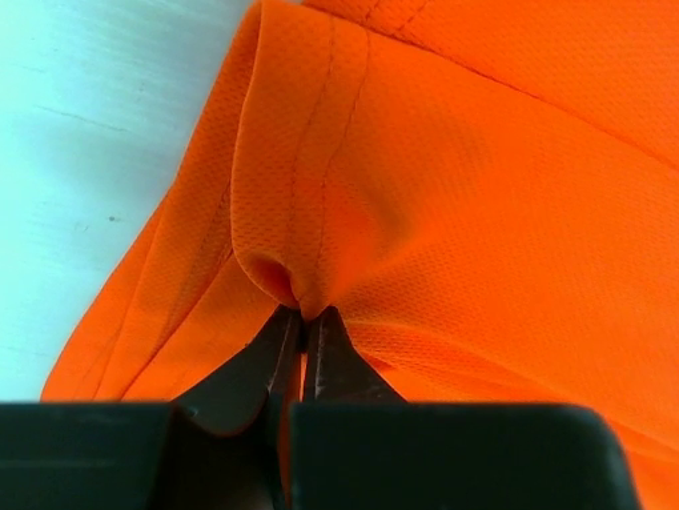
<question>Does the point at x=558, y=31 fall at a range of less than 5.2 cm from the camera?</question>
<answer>Nope</answer>
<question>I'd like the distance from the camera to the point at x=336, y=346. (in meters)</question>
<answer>About 0.108 m from the camera.</answer>
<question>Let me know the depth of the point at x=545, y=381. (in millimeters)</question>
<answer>The point at x=545, y=381 sits about 165 mm away.</answer>
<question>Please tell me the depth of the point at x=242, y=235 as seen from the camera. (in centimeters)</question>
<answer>It's about 12.5 cm away.</answer>
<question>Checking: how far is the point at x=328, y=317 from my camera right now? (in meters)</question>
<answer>It's 0.130 m away.</answer>
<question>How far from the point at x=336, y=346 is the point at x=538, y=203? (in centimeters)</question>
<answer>6.6 cm</answer>
